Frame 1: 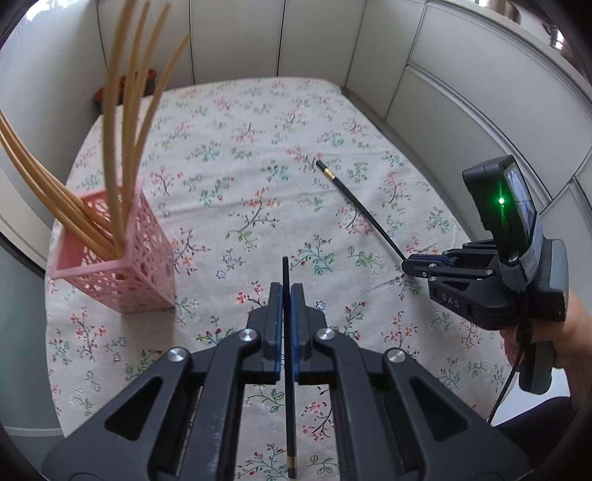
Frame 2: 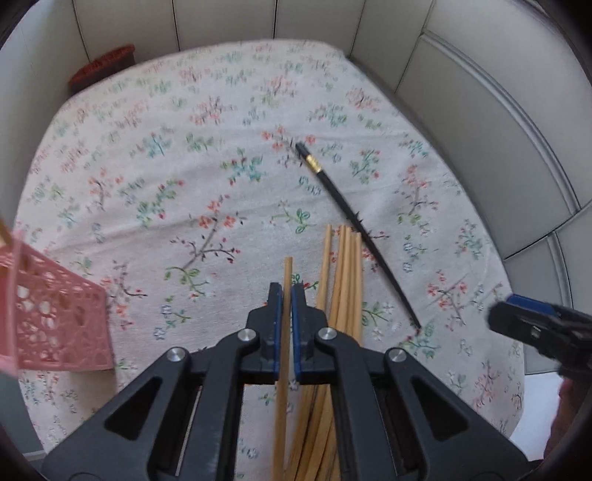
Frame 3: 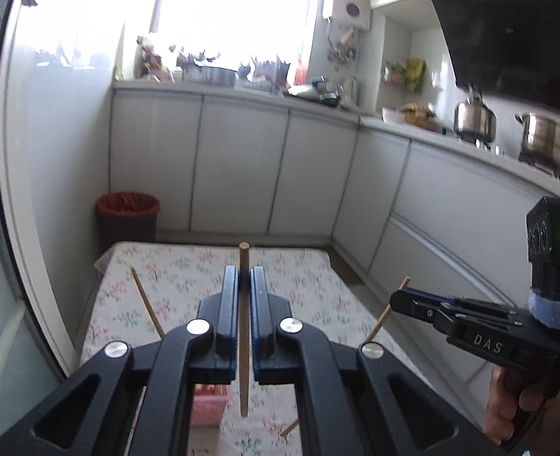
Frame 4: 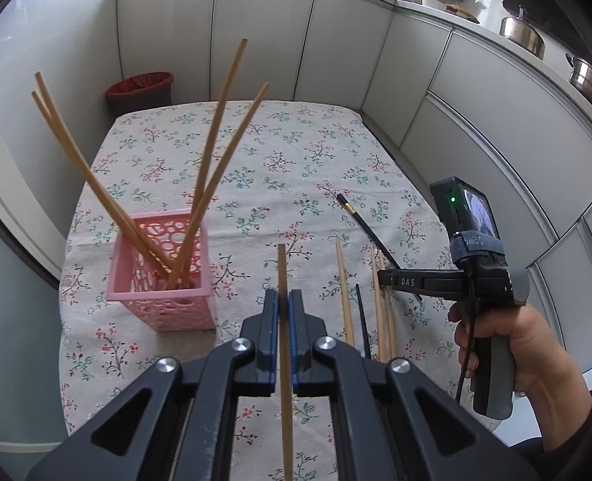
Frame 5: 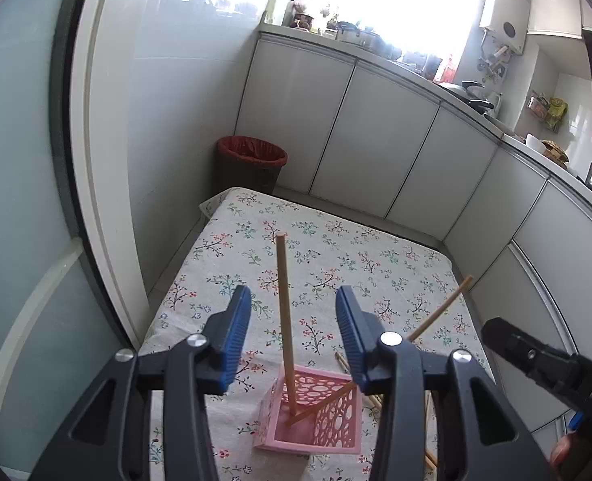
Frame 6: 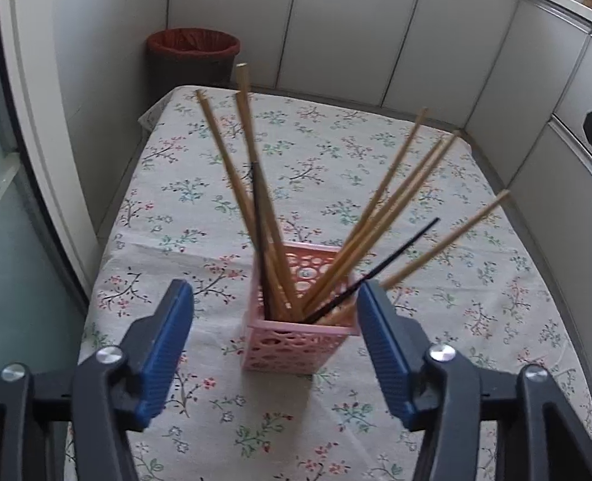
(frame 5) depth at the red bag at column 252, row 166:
30.2 inches
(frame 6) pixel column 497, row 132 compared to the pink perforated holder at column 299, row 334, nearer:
The pink perforated holder at column 299, row 334
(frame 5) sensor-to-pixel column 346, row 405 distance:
7.6 inches
